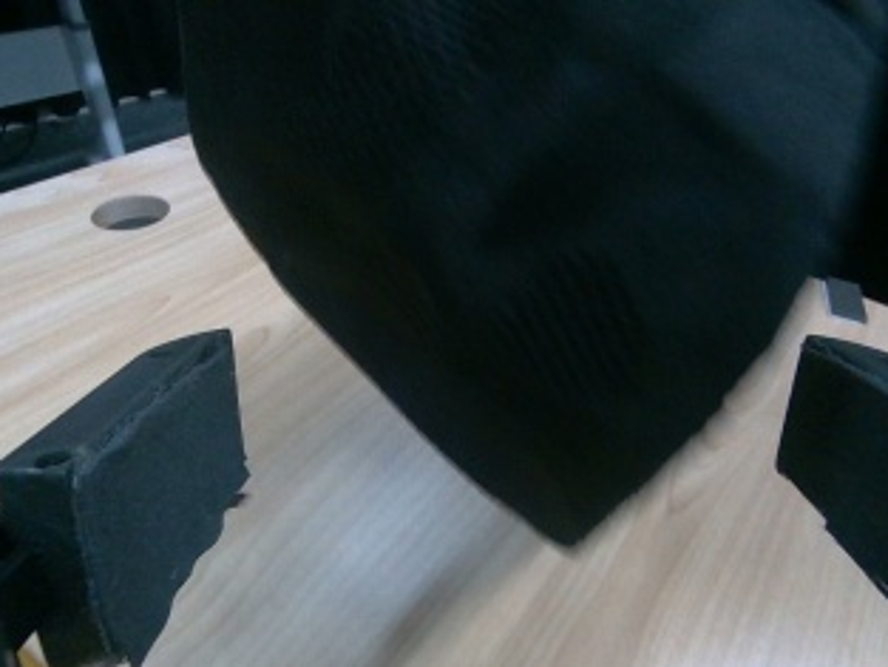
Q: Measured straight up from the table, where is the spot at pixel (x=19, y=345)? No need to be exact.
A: 0cm
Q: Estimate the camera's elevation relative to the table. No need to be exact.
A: 22cm
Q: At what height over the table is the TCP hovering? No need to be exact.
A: 14cm
